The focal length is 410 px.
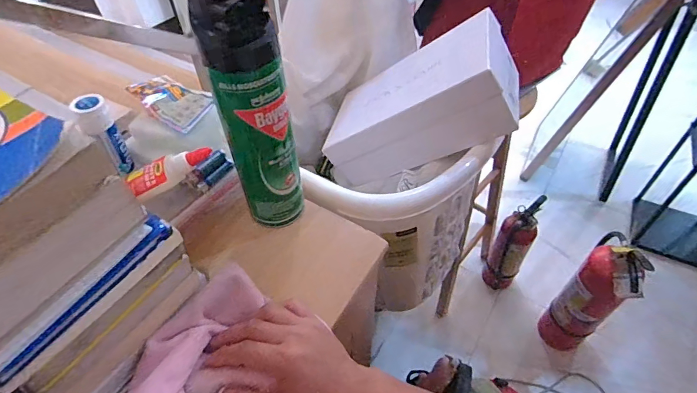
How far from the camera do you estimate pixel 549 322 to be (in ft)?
4.173

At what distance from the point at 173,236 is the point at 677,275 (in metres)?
1.838

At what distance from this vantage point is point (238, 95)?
13.21 inches

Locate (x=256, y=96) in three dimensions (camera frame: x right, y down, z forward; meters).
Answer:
(-0.076, -0.082, 0.337)

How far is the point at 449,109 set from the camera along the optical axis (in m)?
0.598

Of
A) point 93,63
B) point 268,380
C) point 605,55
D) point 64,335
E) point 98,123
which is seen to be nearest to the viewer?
point 64,335

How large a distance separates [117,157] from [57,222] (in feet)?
0.652

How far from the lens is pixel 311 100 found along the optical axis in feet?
2.510

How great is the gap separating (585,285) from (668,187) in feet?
2.394

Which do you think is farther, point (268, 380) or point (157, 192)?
point (157, 192)

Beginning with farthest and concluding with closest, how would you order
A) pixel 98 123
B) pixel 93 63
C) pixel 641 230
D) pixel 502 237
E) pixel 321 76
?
pixel 641 230 → pixel 502 237 → pixel 93 63 → pixel 321 76 → pixel 98 123

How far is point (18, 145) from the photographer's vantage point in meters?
0.249

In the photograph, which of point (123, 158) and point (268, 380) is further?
point (123, 158)

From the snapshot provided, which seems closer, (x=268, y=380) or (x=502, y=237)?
(x=268, y=380)

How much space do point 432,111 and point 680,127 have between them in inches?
74.02

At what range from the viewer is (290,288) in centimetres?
41.6

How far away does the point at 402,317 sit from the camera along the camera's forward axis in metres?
1.366

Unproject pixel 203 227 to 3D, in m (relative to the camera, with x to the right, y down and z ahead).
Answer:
(-0.158, 0.034, 0.447)

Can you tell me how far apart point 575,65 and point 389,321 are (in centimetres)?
210.2

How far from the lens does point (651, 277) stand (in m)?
1.498

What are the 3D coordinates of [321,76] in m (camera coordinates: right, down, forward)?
(-0.050, -0.224, 0.764)

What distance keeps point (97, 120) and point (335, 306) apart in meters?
0.295

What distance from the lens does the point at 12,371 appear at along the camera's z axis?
25.6 cm
